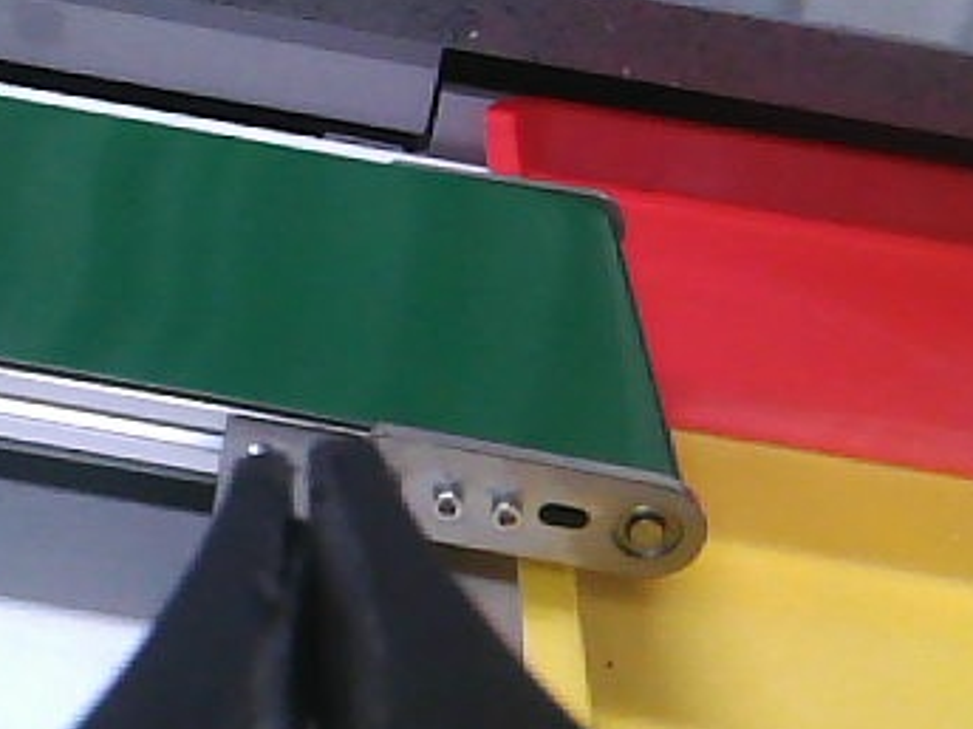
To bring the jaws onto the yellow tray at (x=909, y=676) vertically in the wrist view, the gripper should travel 18cm down.
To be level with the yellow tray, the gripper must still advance 20cm.
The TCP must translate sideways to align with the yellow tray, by 16cm right.
